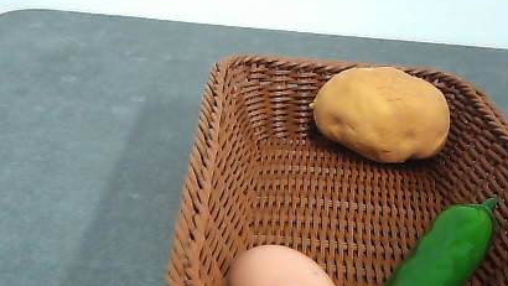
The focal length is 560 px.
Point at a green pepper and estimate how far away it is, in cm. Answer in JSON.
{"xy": [426, 269], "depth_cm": 27.3}
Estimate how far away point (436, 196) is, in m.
0.381
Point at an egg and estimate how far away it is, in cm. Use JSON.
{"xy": [279, 282], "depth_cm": 24.4}
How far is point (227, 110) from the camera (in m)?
0.368
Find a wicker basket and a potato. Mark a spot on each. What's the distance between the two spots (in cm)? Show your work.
Wicker basket: at (244, 145), depth ≈ 39.0 cm
Potato: at (382, 113), depth ≈ 37.2 cm
Gap across the image ≈ 9.2 cm
Depth gap = 39.0 − 37.2 = 1.8 cm
Distance = √(gap across the image² + depth gap²) = √(9.2² + 1.8²) = 9.4 cm
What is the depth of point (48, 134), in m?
0.436
